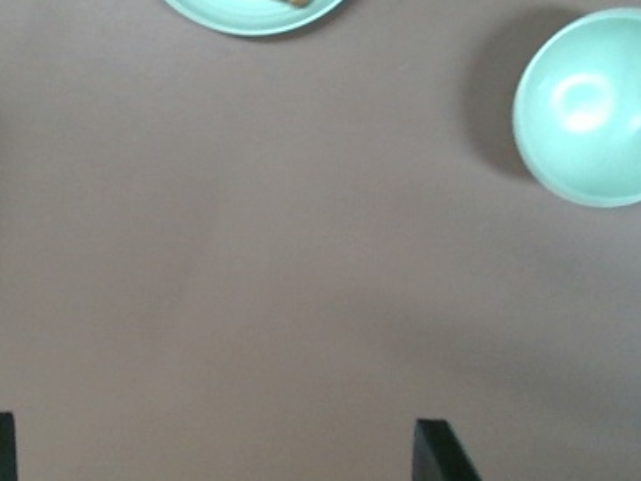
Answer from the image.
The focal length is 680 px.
1. What distance is the spot at pixel x=614, y=251 from the camera at?
a) 56.7 cm
b) 83.4 cm
c) 122.5 cm
a
2. How far is the spot at pixel x=624, y=187 from me, looking through this camera?
a) 51.7 cm
b) 82.6 cm
a
3. What depth does the camera see the spot at pixel x=70, y=297 at?
a) 39.6 cm
b) 57.5 cm
b
4. Could you estimate how far the spot at pixel x=159, y=152 is from the camera?
a) 5.6 cm
b) 25.6 cm
c) 12.0 cm
d) 54.7 cm
d
5. depth from camera for the spot at pixel x=175, y=49
a) 52.8 cm
b) 474.4 cm
c) 228.2 cm
d) 109.8 cm
a
6. In this image, which is closer: the spot at pixel x=549, y=63 or the spot at pixel x=591, y=448?
a) the spot at pixel x=591, y=448
b) the spot at pixel x=549, y=63
b
